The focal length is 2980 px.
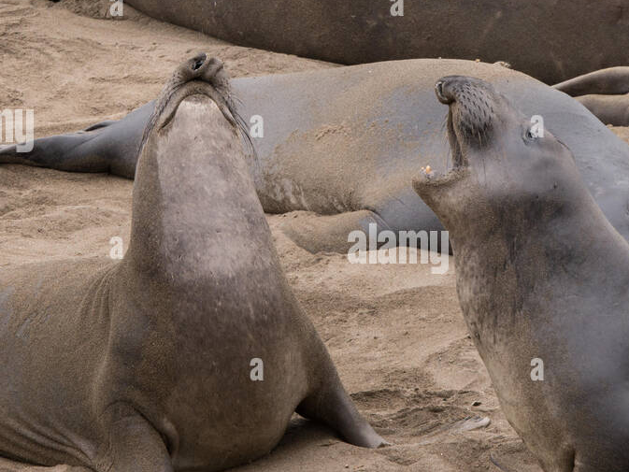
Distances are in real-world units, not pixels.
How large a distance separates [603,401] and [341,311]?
3.29 meters

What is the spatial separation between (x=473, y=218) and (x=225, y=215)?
1323mm

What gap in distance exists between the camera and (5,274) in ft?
31.5

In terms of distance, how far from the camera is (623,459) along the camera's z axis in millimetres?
6896

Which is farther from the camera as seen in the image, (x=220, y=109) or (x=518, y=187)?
(x=220, y=109)

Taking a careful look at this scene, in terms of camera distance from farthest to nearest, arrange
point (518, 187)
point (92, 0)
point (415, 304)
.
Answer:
point (92, 0), point (415, 304), point (518, 187)

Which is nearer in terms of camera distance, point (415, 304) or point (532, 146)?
point (532, 146)

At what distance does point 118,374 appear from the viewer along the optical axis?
27.1 ft

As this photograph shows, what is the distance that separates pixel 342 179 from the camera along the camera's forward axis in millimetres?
12024

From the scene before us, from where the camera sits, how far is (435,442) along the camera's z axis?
821cm

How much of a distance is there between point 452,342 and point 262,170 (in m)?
3.13

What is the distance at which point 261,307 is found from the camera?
810 cm

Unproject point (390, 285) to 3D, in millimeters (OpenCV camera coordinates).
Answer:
(265, 173, 10409)

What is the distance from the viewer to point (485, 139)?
704 centimetres

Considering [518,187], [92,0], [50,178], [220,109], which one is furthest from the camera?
[92,0]

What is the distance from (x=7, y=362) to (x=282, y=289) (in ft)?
3.94

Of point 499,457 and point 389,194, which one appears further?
point 389,194

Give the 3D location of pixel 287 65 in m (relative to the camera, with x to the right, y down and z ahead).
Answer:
(-0.14, -0.87, 15.22)

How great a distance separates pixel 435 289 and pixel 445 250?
93cm

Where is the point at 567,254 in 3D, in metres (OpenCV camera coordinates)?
(0.60, 0.04, 7.04)

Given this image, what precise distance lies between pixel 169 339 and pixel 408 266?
280cm

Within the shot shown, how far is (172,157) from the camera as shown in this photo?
8.32 meters

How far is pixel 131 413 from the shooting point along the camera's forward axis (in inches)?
324
